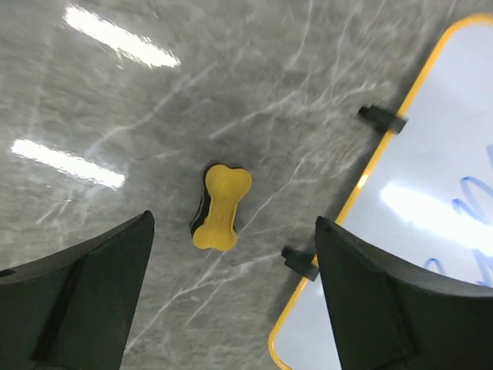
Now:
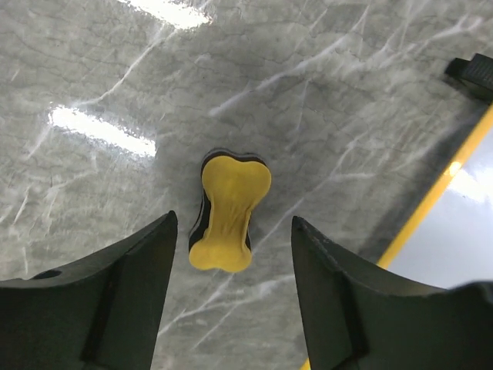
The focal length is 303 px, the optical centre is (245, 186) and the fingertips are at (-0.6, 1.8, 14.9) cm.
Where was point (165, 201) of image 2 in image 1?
[174, 199]
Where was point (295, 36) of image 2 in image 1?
[265, 89]
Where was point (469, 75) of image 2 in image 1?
[371, 116]
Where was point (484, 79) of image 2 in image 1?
[378, 119]
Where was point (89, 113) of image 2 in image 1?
[127, 135]
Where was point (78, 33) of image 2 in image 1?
[126, 83]
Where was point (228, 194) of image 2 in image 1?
[222, 191]
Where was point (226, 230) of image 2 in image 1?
[220, 218]
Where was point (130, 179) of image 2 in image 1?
[151, 182]
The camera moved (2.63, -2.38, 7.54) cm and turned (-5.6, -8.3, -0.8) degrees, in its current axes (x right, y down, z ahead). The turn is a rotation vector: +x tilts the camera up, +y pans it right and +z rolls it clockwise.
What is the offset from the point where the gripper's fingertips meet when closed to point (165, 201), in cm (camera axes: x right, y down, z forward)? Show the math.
Same point in image 1: (174, 199)
Lens distortion: small
With the camera's turn undone = (174, 199) rotated by (5.6, 8.3, 0.8) degrees = (219, 169)
Parallax in x = 219 - 165 = 54 px
Pixels from centre = 219 - 245 = -26 px
Depth = (focal length * move right - pixels from centre * move ahead) / parallax = (303 * 2.63 - (-26) * 7.54) / 54 = (796.89 - (-196.04)) / 54 = 992.93 / 54 = 18.4 cm
Right of the camera = (x - centre x) * depth / focal length = (165 - 245) * 18.4 / 303 = -4.9 cm
Down from the camera = (y - centre y) * depth / focal length = (201 - 186) * 18.4 / 303 = 0.9 cm
From the fingertips = (right, down, depth) - fingertips = (-4.9, 0.9, 18.4) - (-0.6, 1.8, 14.9) = (-4.3, -0.9, 3.5) cm
Between the fingers? no
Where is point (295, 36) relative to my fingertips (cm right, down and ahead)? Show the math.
Same point in image 1: (265, 89)
Lens distortion: small
With the camera's turn undone = (265, 89) rotated by (5.6, 8.3, 0.8) degrees = (313, 53)
Parallax in x = 313 - 295 = 18 px
Pixels from centre = 313 - 245 = 68 px
Depth = (focal length * move right - pixels from centre * move ahead) / parallax = (303 * 2.63 - 68 * 7.54) / 18 = (796.89 - 512.72) / 18 = 284.17 / 18 = 15.8 cm
Right of the camera = (x - centre x) * depth / focal length = (295 - 245) * 15.8 / 303 = 2.6 cm
Down from the camera = (y - centre y) * depth / focal length = (36 - 186) * 15.8 / 303 = -7.8 cm
From the fingertips = (right, down, depth) - fingertips = (2.6, -7.8, 15.8) - (-0.6, 1.8, 14.9) = (3.2, -9.6, 0.9) cm
Between the fingers? no
